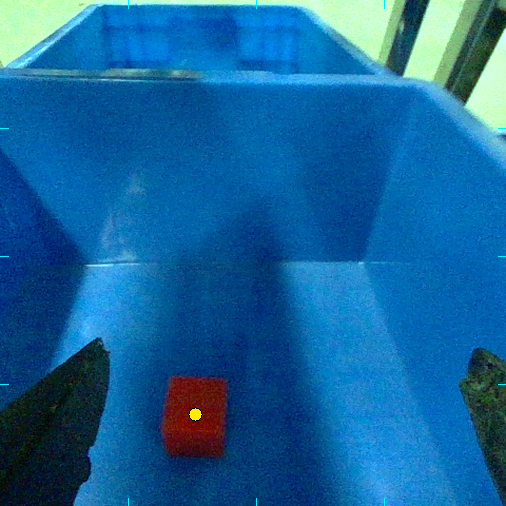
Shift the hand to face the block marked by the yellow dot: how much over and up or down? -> Shift 4.2cm left and 13.2cm down.
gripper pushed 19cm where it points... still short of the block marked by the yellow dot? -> no
